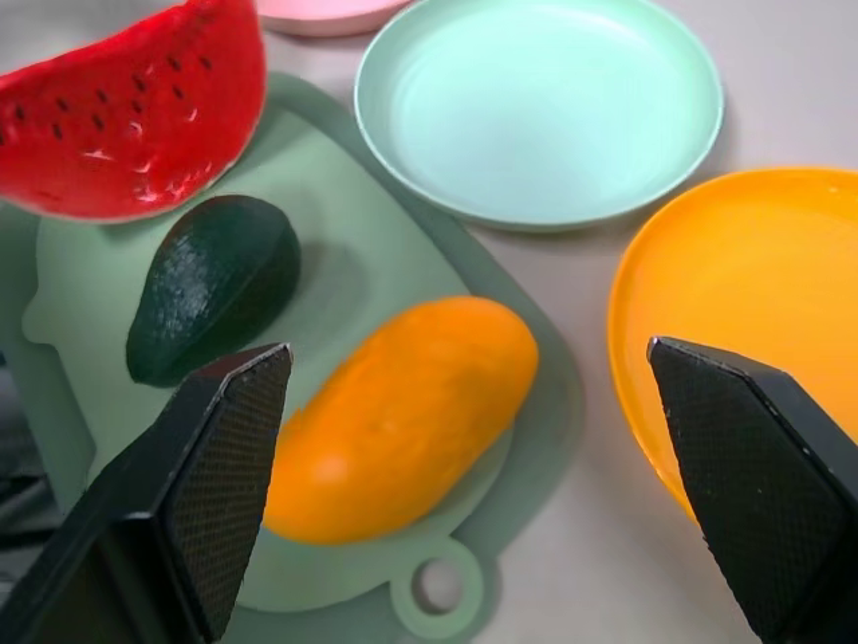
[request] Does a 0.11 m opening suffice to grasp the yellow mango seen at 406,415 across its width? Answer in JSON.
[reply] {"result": true}
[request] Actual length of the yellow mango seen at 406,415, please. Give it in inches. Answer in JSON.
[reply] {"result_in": 4.2}
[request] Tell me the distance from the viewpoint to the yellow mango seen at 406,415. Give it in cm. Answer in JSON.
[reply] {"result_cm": 16.5}
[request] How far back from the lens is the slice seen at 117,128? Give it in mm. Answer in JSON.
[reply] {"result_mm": 240}
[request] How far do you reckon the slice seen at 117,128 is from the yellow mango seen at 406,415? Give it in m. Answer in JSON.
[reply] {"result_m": 0.194}
